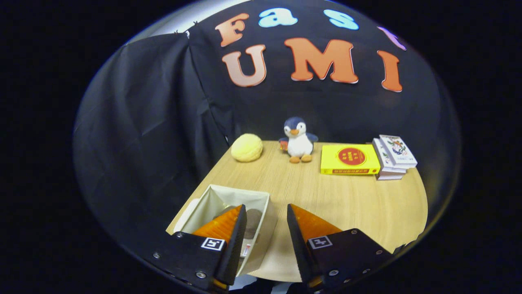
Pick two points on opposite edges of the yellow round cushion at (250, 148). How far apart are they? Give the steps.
Physical size ≈ 16.7 cm
Edges: (230, 148), (263, 148)
Apparent size = 263 - 230 = 33 px
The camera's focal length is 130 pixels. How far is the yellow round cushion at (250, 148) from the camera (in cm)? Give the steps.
Distance = focal length · physical size / apparent size = 130 · 16.7 / 33 = 65.8 cm
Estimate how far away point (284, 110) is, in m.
0.803
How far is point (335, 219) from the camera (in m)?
0.345
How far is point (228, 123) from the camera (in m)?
1.090
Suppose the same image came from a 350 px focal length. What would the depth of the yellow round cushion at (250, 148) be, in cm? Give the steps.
Distance = focal length · physical size / apparent size = 350 · 16.7 / 33 = 177.1 cm
